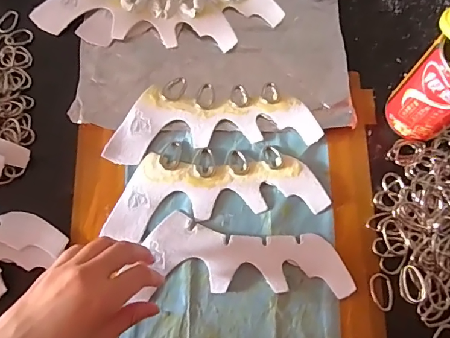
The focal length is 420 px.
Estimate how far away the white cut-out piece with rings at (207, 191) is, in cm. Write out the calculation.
Edge pixels: (99, 235), (329, 197)
Actual size ≈ 23.2 cm
Size in the image = √((329 − 99)² + (235 − 197)²) = 233 px
Distance = focal length × actual size ÷ size in the image = 420 × 23.2 ÷ 233 = 41.8 cm
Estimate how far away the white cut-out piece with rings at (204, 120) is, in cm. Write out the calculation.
Edge pixels: (101, 153), (323, 130)
Actual size ≈ 23.5 cm
Size in the image = √((323 − 101)² + (153 − 130)²) = 223 px
Distance = focal length × actual size ÷ size in the image = 420 × 23.5 ÷ 223 = 44.3 cm
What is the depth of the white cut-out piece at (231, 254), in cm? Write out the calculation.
Edge pixels: (142, 244), (353, 280)
Actual size ≈ 20.3 cm
Size in the image = √((353 − 142)² + (280 − 244)²) = 214 px
Distance = focal length × actual size ÷ size in the image = 420 × 20.3 ÷ 214 = 39.8 cm
